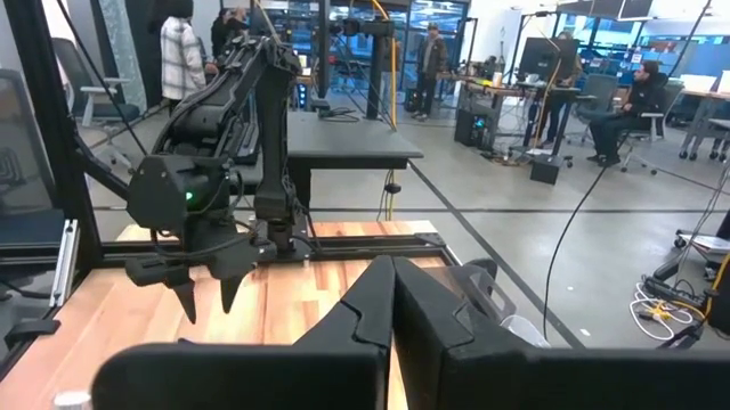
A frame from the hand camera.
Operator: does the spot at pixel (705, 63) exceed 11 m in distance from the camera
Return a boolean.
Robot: false
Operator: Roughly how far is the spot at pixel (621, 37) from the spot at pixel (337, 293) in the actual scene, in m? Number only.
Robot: 5.93
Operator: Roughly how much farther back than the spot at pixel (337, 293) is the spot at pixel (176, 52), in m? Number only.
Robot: 2.24
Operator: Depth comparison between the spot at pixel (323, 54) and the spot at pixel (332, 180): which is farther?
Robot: spot at pixel (332, 180)
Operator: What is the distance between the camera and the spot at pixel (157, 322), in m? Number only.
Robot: 0.59
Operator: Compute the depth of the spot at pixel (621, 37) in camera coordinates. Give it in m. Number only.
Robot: 4.84
